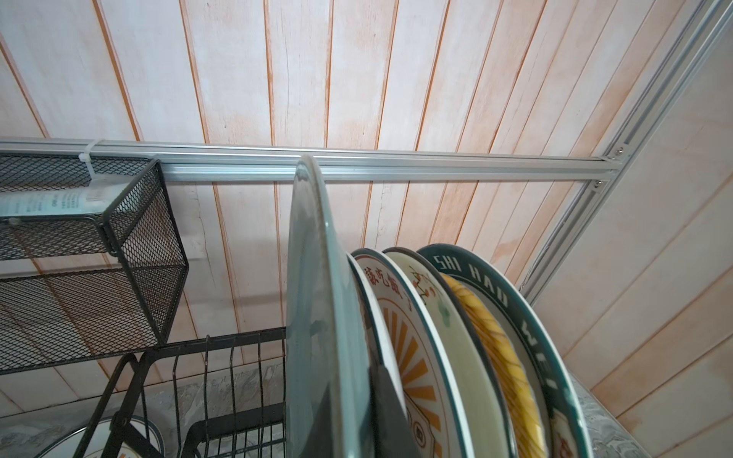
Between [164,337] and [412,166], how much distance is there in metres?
0.34

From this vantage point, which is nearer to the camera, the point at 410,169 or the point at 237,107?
the point at 237,107

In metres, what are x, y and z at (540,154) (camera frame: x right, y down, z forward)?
(0.331, -0.140, 0.468)

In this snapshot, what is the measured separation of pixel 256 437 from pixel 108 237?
364mm

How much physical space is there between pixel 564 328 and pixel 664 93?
47.6cm

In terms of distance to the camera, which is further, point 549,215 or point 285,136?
point 549,215

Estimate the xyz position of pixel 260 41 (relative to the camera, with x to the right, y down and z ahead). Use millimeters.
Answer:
(-104, -193, 272)

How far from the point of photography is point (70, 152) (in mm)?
232

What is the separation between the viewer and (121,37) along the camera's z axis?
0.24 meters

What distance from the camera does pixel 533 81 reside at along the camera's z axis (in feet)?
1.28

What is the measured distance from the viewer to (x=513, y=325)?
0.15 meters

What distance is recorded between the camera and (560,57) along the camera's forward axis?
1.252 ft

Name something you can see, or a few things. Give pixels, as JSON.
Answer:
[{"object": "round grey-blue plate", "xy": [317, 297]}]

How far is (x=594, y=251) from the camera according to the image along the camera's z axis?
0.56m

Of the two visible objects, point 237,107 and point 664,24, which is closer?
point 237,107

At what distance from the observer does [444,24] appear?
316 mm

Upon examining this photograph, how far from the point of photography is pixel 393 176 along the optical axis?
35.9 cm

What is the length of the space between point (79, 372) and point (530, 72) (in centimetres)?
81.4
